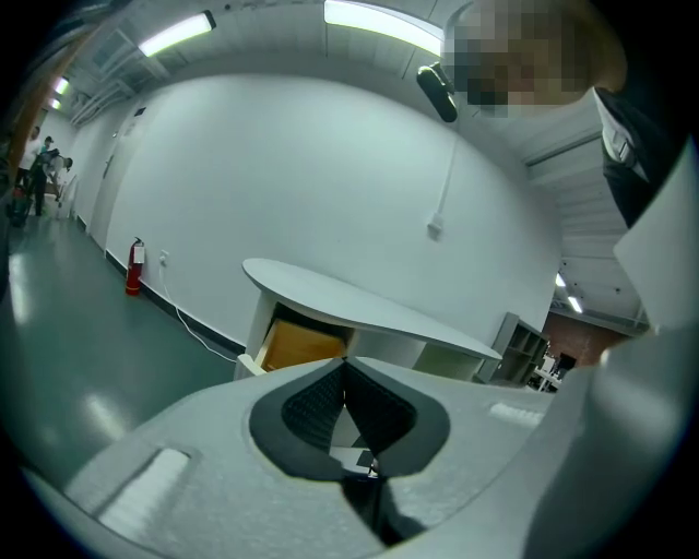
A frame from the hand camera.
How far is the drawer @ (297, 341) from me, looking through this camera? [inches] I'd estimate 18.3 in.
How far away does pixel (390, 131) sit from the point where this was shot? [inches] 34.8 in.
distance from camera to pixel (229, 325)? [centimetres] Its depth is about 94.0 cm.
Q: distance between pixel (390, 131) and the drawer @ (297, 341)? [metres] Roughly 1.334 m in a straight line.
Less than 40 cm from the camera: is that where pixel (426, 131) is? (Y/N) N
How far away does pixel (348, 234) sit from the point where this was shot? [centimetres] The depth is 93.1 cm.
